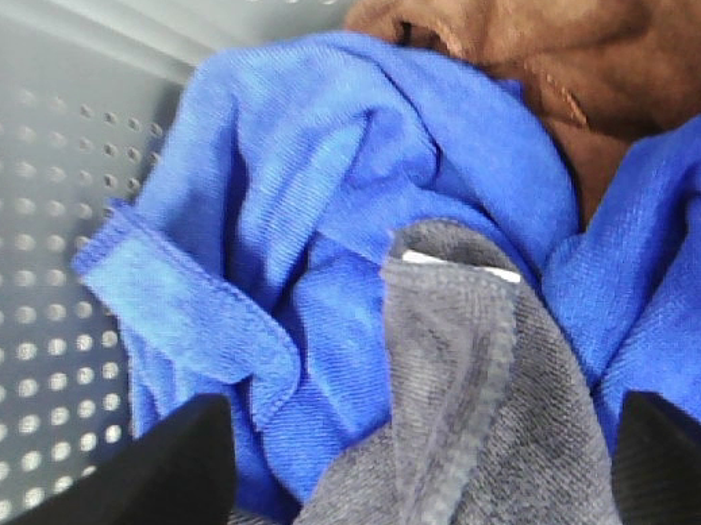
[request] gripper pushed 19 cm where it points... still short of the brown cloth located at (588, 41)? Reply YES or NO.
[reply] NO
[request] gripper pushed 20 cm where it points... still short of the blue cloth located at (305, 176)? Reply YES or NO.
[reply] NO
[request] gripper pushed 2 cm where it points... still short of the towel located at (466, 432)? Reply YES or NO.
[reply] NO
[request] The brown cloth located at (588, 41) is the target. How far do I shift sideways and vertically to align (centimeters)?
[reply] 5.5 cm right, then 6.4 cm up
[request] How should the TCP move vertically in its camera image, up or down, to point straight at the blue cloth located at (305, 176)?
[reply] up
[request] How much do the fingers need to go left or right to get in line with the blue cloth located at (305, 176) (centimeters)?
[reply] 3.4 cm left
